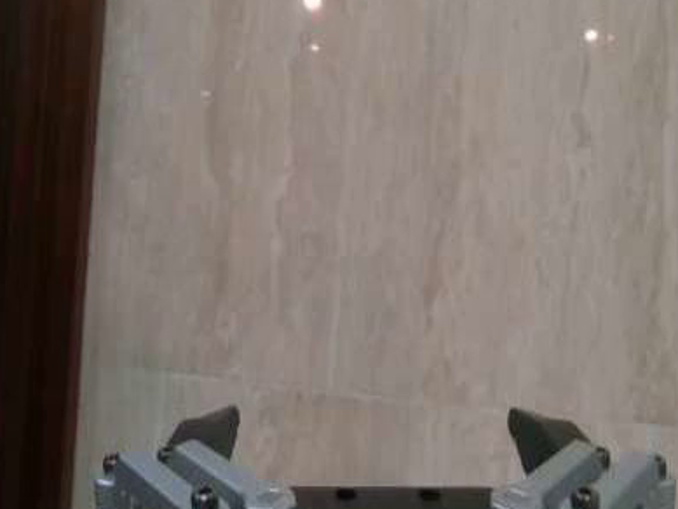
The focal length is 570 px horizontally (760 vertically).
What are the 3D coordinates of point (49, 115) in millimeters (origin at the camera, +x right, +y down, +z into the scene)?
(-188, -68, 368)

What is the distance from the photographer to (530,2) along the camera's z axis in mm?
396

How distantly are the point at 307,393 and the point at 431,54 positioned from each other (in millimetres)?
197

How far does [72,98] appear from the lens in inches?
14.53

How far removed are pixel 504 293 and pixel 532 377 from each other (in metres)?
0.05

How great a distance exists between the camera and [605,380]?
39.7cm

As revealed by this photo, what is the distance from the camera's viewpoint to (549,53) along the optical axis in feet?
1.30

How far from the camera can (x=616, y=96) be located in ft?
1.30

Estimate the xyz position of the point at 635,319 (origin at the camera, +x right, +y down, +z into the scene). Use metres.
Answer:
(0.210, 0.035, 0.397)

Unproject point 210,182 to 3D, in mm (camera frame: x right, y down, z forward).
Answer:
(-88, -38, 391)

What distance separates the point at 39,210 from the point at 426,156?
259 millimetres

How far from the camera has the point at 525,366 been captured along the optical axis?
0.40 metres

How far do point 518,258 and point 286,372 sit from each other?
0.566 feet

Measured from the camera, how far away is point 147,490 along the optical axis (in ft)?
0.45

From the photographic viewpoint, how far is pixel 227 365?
39.3cm

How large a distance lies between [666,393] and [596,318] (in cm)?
6.3

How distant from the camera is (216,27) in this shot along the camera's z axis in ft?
1.28

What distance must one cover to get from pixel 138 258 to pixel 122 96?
3.31 inches
